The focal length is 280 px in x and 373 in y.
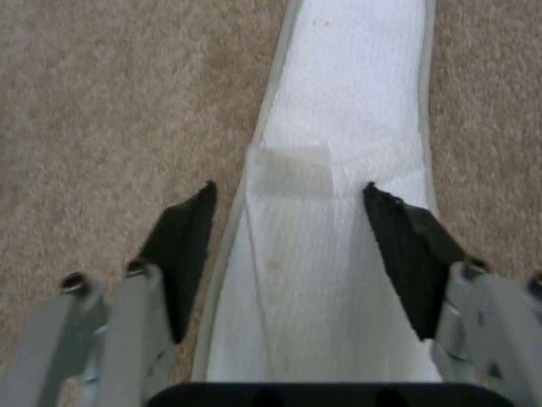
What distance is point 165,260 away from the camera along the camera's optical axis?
8.2cm

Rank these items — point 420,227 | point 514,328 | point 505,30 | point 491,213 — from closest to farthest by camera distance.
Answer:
point 514,328
point 420,227
point 491,213
point 505,30

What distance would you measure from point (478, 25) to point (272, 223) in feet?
0.524

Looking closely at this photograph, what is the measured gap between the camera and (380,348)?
126mm

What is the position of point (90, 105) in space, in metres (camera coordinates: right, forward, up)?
(-0.122, 0.183, 0.050)

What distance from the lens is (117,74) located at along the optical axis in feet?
0.619

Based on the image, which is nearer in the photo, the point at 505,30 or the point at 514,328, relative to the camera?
the point at 514,328

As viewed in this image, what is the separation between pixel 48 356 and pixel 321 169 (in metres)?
0.124

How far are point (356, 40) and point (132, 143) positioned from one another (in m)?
0.148

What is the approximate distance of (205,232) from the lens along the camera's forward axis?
113 millimetres

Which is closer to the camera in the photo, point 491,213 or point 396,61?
point 491,213

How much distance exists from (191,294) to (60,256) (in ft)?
0.346

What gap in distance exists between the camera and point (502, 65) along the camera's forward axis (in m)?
0.160

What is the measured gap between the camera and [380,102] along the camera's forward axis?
0.527ft

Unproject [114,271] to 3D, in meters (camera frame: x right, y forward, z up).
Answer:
(-0.084, 0.146, -0.027)

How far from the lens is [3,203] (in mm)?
167

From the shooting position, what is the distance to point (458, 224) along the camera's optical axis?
0.446 ft

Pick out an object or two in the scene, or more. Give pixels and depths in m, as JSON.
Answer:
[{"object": "slipper", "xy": [333, 170], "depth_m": 0.149}]
